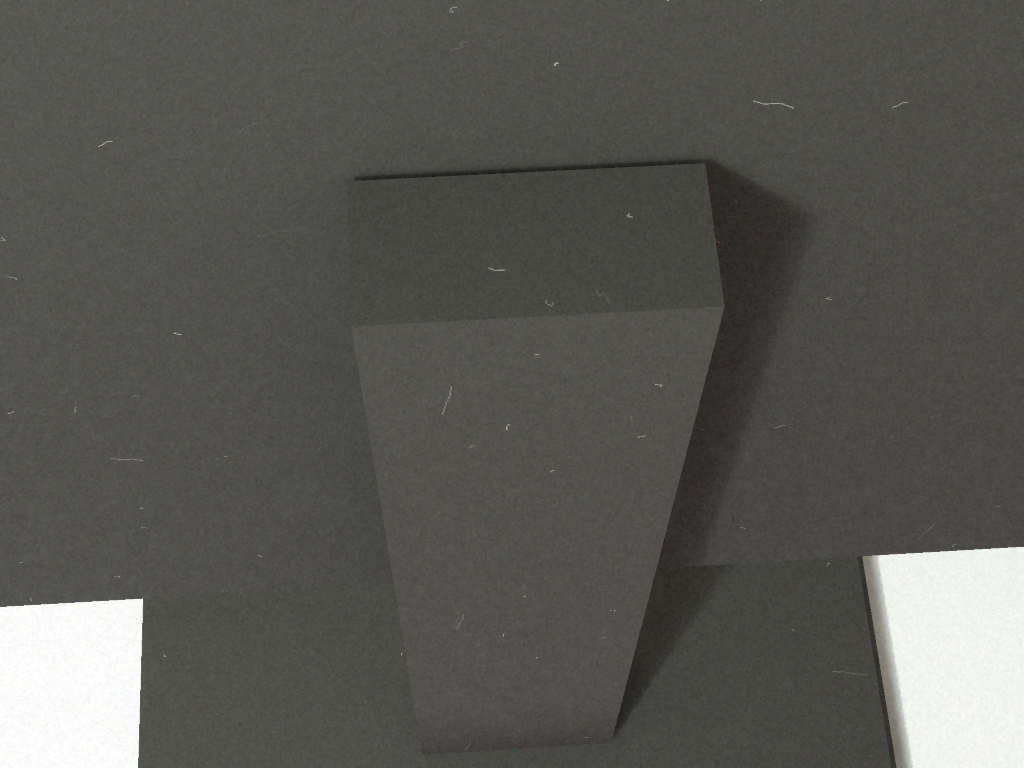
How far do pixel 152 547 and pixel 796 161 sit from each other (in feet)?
0.657

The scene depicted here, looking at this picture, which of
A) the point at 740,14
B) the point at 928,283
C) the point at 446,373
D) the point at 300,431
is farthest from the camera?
the point at 300,431

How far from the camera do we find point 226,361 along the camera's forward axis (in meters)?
0.314

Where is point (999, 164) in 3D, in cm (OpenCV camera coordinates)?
(7.7, -3.5, 26.9)

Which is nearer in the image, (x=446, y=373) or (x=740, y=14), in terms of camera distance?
(x=740, y=14)

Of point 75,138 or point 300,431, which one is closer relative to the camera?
point 75,138

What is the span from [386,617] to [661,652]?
8.3 centimetres

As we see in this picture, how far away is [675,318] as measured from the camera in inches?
9.93

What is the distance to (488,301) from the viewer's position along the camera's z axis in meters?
0.250

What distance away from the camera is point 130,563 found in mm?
408

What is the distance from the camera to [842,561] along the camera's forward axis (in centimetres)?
51.8

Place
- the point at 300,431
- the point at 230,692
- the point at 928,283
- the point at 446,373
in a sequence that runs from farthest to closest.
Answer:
the point at 230,692, the point at 300,431, the point at 928,283, the point at 446,373

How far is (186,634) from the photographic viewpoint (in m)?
0.506

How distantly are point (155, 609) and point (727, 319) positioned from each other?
0.259 meters

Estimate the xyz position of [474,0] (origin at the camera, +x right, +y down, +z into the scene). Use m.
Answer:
(-0.005, -0.051, 0.224)

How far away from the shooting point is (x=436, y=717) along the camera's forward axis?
1.490ft

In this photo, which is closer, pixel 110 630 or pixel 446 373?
pixel 446 373

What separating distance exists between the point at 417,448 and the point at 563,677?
0.153m

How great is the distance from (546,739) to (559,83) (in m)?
0.283

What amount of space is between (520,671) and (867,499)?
95 millimetres

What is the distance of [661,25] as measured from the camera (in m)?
0.231

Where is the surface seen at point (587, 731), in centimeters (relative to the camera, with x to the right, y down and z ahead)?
(2.1, 9.8, 47.9)

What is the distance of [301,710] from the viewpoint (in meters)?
0.497
